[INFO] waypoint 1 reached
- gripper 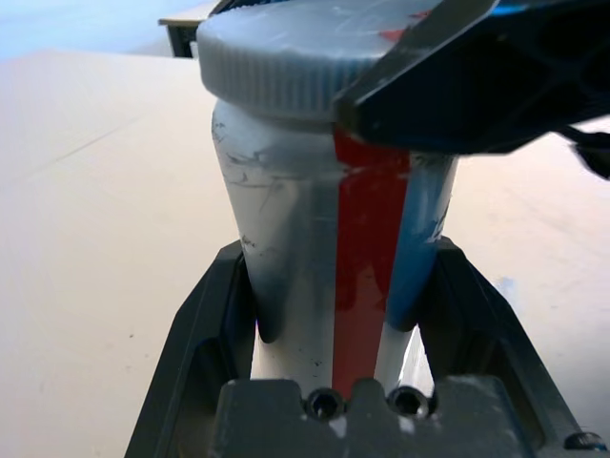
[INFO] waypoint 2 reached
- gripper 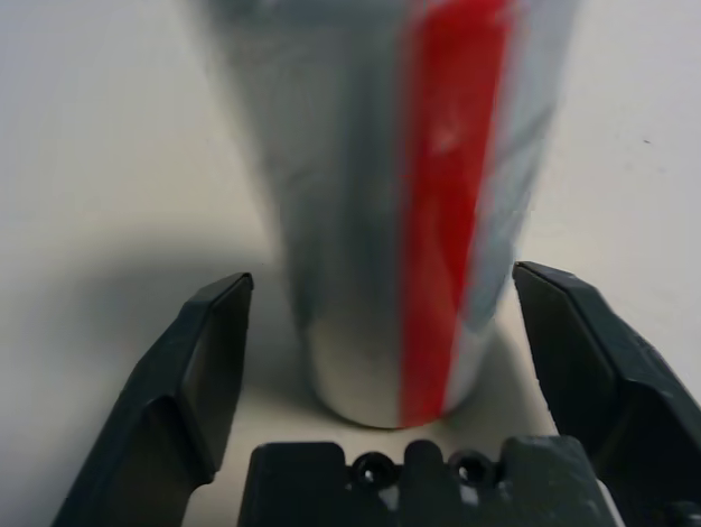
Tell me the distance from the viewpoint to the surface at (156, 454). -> Approximately 7.5 centimetres
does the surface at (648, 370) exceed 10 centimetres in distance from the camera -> Nope
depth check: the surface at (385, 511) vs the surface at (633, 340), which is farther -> The surface at (633, 340)
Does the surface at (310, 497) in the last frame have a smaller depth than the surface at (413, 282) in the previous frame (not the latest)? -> Yep
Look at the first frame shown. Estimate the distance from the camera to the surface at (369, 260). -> Approximately 7.4 centimetres
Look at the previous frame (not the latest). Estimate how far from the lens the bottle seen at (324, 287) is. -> Approximately 7.7 centimetres
